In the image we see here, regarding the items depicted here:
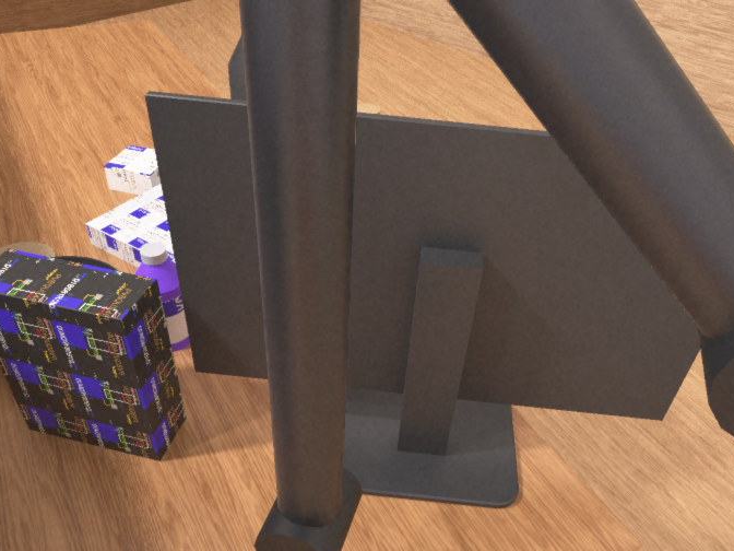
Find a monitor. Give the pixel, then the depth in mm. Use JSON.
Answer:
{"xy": [456, 219], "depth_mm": 545}

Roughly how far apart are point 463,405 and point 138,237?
1.787 ft

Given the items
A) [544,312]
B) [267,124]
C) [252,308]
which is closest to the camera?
[267,124]

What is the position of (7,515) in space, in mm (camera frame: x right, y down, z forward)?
(-362, 242, 650)

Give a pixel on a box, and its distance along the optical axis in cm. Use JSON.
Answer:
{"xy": [133, 171], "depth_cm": 109.6}

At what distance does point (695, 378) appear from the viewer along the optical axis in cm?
186.6

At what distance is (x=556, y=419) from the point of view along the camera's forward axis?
1725mm

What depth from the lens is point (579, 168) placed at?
0.225 meters

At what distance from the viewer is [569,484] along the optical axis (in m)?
0.699

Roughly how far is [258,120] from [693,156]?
166 mm

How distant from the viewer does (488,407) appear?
0.769 m

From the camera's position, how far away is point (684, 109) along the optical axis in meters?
0.202

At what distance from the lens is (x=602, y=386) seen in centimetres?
65.3

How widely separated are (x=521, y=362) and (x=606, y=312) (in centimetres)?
10.3

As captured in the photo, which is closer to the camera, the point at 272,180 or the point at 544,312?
the point at 272,180

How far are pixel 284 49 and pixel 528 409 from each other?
1653mm

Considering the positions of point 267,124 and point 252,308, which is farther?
point 252,308

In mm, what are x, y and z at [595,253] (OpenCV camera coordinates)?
(204, -20, 550)

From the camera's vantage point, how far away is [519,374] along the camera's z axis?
0.655 m
